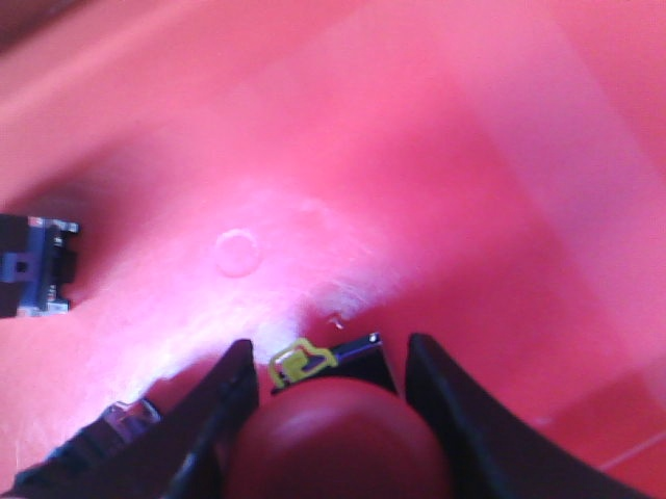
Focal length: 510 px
Pixel (470, 200) appears at a camera distance of 157 mm.
From the lens, pixel (63, 183) is about 173 mm away.
Measured from the camera, pixel (361, 82) is 164 mm away.
The distance from pixel (233, 349) to pixel (63, 183) is 105 mm.
Looking at pixel (42, 405) and pixel (563, 451), the one further back is pixel (42, 405).
Straight-line distance, pixel (42, 405) to pixel (563, 451): 161 mm.
By my estimate, pixel (273, 20) is 169 mm from the camera.
The Euclidean distance from pixel (273, 20) to pixel (361, 82) measures 36 mm.
